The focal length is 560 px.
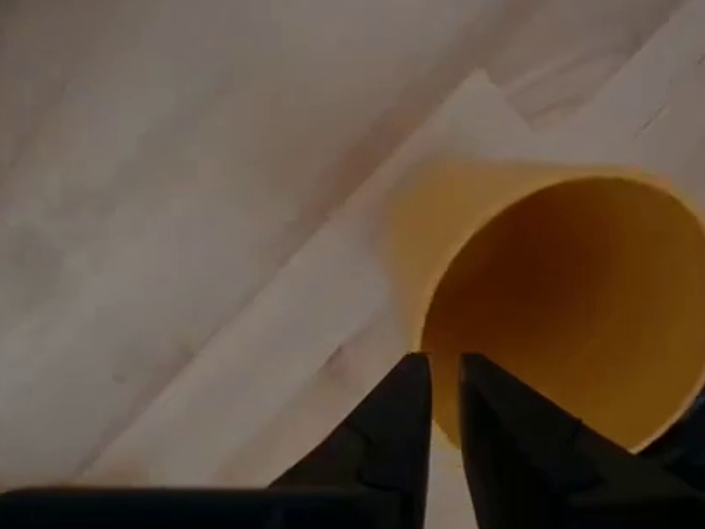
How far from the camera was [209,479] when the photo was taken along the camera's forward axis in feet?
0.894

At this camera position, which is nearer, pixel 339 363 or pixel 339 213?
pixel 339 213

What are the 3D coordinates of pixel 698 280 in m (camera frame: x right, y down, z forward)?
(0.090, 0.004, 0.139)

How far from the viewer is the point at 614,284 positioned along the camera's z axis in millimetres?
170

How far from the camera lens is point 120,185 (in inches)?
8.98

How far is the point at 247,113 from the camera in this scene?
0.742ft

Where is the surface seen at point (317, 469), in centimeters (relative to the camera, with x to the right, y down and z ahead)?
(-0.4, 2.3, 6.2)

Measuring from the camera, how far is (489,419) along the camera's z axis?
79 mm

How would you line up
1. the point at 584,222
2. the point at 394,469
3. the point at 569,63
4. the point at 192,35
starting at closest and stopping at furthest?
the point at 394,469, the point at 584,222, the point at 192,35, the point at 569,63

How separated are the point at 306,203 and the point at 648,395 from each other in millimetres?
150

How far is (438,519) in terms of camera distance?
0.985 feet

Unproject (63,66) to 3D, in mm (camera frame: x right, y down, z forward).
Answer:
(-105, -72, 213)

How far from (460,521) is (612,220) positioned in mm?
212

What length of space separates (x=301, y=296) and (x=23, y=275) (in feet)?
0.364

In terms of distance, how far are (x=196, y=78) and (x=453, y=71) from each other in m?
0.102

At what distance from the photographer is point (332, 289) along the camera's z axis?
0.829ft

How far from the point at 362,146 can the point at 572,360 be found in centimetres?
12.1

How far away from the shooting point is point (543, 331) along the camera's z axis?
19.4 cm

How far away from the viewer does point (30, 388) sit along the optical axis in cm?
24.7

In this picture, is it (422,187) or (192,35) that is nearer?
(192,35)

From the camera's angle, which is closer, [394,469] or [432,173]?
[394,469]

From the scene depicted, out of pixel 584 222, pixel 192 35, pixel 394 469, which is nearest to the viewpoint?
pixel 394 469

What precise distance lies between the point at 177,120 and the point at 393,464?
7.61 inches
